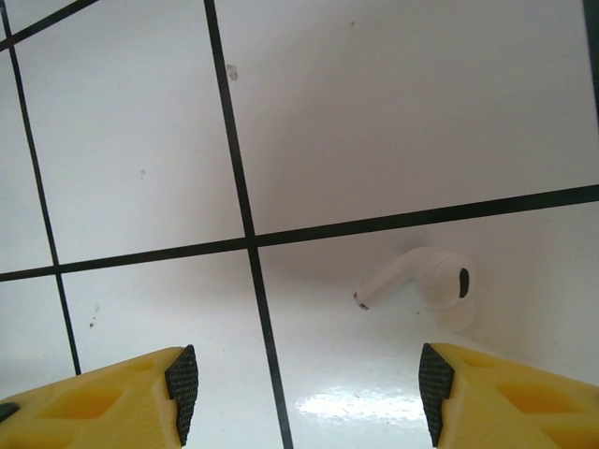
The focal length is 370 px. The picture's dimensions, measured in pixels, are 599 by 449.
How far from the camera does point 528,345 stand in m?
0.097

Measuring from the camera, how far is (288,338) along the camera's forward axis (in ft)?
0.405

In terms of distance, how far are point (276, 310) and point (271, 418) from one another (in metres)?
0.040

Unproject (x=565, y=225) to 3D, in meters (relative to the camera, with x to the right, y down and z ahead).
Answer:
(0.066, -0.001, 0.091)

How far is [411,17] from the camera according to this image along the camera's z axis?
0.099 m

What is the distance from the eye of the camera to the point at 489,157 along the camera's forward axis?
9.6cm

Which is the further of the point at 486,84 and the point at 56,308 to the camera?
the point at 56,308

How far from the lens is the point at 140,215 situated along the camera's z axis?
0.142m

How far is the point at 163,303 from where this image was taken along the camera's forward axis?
142 mm

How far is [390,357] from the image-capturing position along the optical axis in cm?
11.1

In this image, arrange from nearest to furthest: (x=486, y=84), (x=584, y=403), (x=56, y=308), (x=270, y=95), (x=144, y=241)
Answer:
(x=584, y=403) → (x=486, y=84) → (x=270, y=95) → (x=144, y=241) → (x=56, y=308)

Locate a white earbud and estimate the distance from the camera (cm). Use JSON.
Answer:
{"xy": [426, 285], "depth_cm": 10.5}

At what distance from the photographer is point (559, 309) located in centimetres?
9.4

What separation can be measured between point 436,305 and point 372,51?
0.243 feet

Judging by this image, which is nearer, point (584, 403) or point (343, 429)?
point (584, 403)

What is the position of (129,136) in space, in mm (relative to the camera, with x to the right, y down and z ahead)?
(-64, -35, 139)

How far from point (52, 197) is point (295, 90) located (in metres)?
0.119

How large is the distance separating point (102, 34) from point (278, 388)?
0.480 ft
